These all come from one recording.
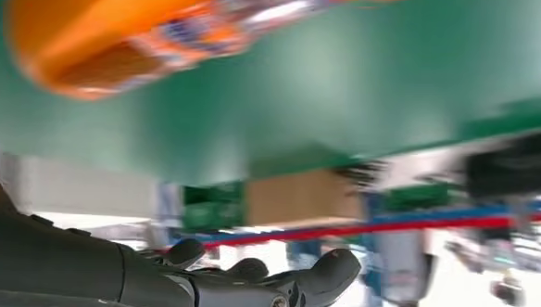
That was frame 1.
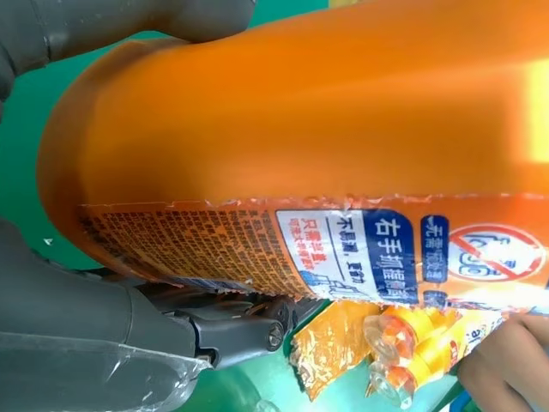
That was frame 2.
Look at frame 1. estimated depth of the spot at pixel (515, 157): 30.3 in
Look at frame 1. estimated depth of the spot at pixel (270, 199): 36.0 in
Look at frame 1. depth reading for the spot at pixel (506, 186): 34.3 in
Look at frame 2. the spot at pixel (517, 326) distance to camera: 22.2 in
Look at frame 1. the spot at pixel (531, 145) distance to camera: 30.0 in
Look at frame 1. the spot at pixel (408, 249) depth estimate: 112.6 in
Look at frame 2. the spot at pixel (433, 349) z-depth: 17.6 in
